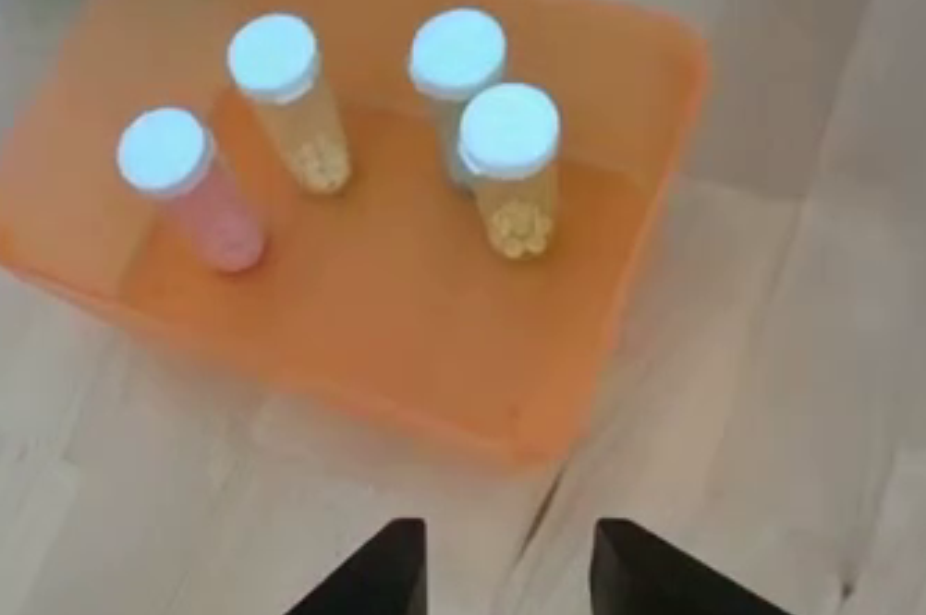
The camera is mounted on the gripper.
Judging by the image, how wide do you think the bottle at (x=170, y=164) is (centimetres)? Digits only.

2.2

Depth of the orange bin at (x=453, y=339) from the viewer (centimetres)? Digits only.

29.7

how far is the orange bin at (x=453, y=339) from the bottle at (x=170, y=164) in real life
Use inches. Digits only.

4.1

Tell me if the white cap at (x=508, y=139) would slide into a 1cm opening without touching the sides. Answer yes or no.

no

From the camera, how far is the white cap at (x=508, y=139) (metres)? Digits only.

0.240

